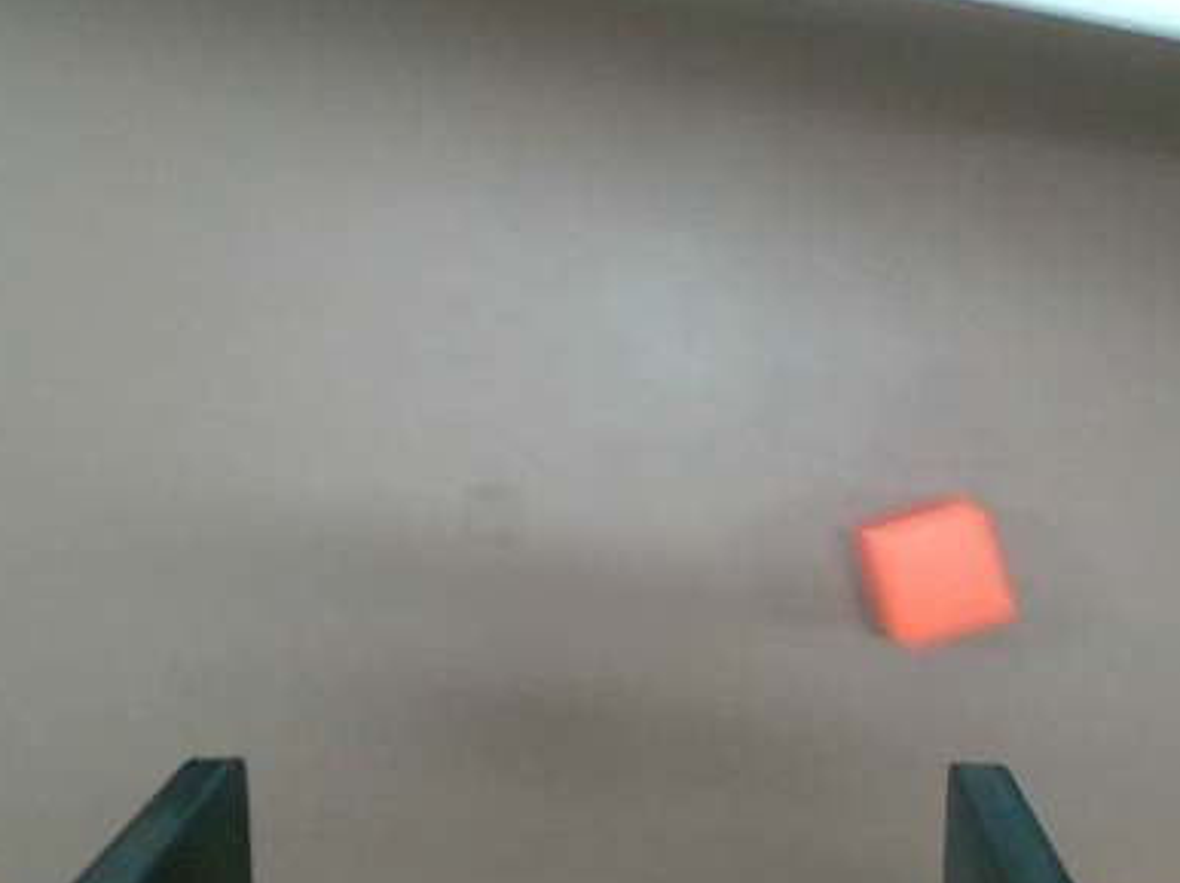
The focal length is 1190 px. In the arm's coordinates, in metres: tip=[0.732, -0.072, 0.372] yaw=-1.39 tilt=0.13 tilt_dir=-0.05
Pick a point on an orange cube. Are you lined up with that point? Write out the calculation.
Orange cube: at (933, 572)
Going straight down, the gripper lands at: (631, 514)
Gap right in the image ≈ 0.128 m
Gap up in the image ≈ -0.023 m
Image right, in the arm's axes = (cos(yaw), sin(yaw)) = (cos(-1.39), sin(-1.39)) = (0.180, -0.984)
Image up, in the arm's axes = (-sin(yaw), cos(yaw)) = (0.984, 0.180)
Move = gap right * image right + gap up * image up = 0.128 * (0.180, -0.984) + (-0.023) * (0.984, 0.180) = (0.000, -0.130) m
New position = tip + move = (0.732, -0.072) + (0.000, -0.130) = (0.732, -0.202) m
Distance to move = sqrt(0.000^2 + (-0.130)^2) = 0.130 m
Lined up (within 0.02 m)? 0.130 >= 0.02, so no
